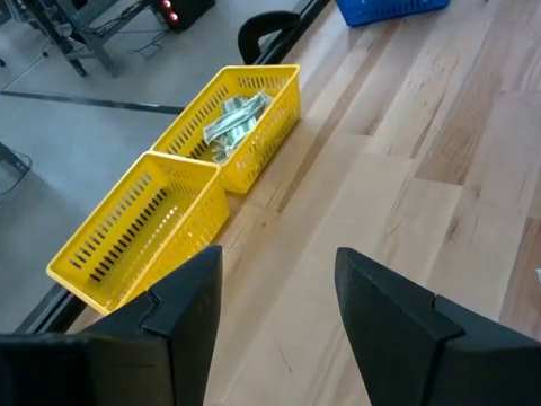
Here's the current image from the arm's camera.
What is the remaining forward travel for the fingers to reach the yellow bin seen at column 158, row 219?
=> 265 mm
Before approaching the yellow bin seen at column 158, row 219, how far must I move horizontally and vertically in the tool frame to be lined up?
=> 108 mm left, 92 mm down
